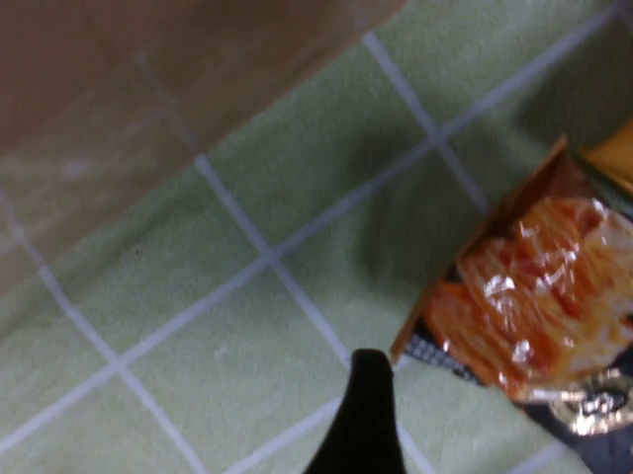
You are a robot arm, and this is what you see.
- farther-by pixel [355, 328] vs the packet at [533, 317]: 2.2 cm
- pixel [33, 308] depth estimate: 15.7 cm
- pixel [273, 36] depth estimate: 13.9 cm
- depth of pixel [199, 436]: 16.0 cm
- Distance (pixel [33, 308], pixel [199, 436]): 5.5 cm
- pixel [365, 125] depth estimate: 14.7 cm
- pixel [508, 106] depth from viewpoint: 14.4 cm
